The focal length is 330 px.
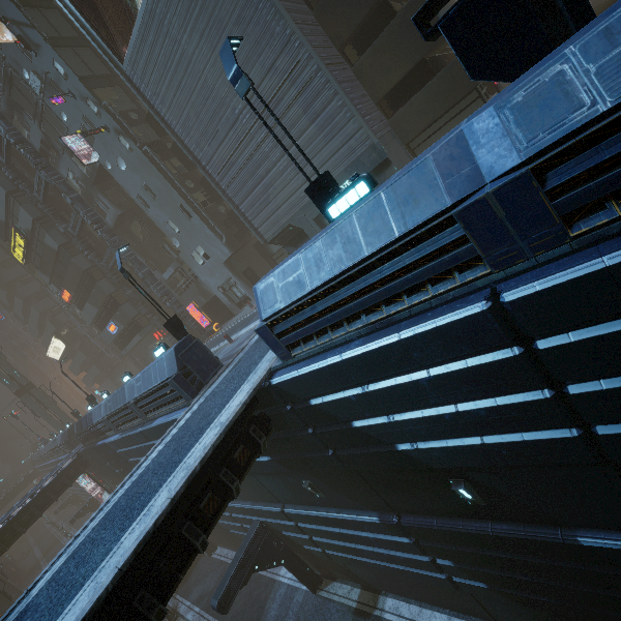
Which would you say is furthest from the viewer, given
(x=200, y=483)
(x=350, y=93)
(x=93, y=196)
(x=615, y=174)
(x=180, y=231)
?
(x=93, y=196)

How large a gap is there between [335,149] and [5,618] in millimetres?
18680

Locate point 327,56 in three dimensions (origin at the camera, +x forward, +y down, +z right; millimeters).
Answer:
(14670, -11447, 755)

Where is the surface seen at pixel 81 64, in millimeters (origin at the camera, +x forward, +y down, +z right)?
(22286, -17107, -15958)

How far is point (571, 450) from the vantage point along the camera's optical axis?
19.2 feet

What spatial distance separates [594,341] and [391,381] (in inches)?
131

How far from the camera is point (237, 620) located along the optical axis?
62.8 ft

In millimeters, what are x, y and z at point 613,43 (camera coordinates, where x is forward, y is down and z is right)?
(3585, -2880, 3263)

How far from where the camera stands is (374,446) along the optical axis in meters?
8.58

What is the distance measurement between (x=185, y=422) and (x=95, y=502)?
47.9 m

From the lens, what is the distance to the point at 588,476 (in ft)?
20.6

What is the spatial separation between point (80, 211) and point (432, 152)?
31018 mm

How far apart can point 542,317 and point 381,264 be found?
2.51 metres

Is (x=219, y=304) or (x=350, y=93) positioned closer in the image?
(x=350, y=93)

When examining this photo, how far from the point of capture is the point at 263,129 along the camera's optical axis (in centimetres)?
1653

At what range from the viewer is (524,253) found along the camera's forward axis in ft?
15.6

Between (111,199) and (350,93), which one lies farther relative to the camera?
(111,199)

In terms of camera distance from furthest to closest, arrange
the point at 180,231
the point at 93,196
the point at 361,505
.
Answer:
1. the point at 93,196
2. the point at 180,231
3. the point at 361,505

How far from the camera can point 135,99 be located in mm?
24071

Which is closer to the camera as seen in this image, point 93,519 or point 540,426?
point 540,426

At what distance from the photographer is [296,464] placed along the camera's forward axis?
11.0 m

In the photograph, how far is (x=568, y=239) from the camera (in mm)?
4418

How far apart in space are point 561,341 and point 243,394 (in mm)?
7058
